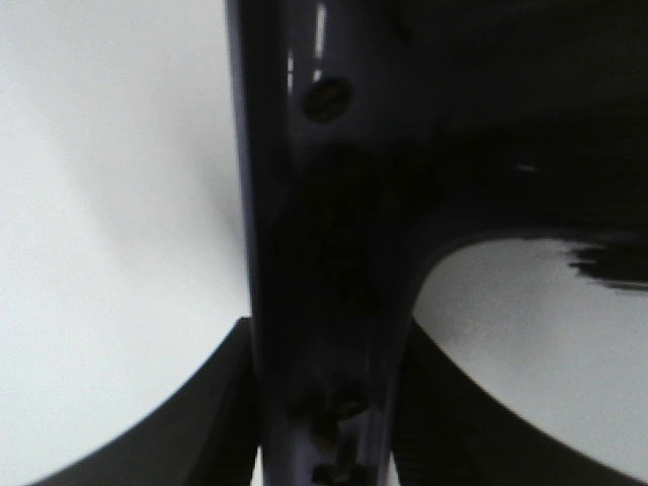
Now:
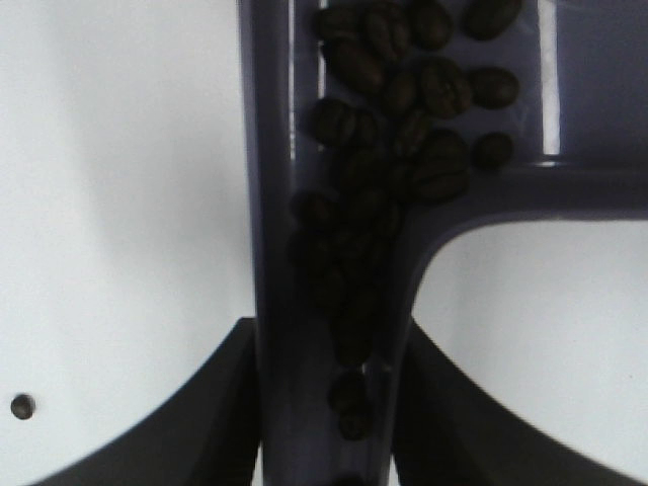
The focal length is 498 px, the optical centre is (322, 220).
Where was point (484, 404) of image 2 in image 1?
on the gripper
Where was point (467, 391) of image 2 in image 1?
on the gripper
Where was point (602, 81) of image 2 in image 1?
out of view
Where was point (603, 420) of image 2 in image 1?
out of view
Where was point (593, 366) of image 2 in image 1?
out of view
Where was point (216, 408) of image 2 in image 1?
on the gripper
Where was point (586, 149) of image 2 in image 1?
out of view
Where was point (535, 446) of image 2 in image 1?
on the gripper
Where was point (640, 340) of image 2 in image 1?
out of view
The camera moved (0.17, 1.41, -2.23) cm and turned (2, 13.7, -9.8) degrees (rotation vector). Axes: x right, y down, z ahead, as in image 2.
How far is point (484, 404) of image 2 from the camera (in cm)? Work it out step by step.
Same point in image 1: it moves with the camera, so can't triangulate
Depth by eye: about 8.1 cm
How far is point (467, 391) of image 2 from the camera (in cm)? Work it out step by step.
Same point in image 1: it moves with the camera, so can't triangulate
Depth by eye: about 8.4 cm
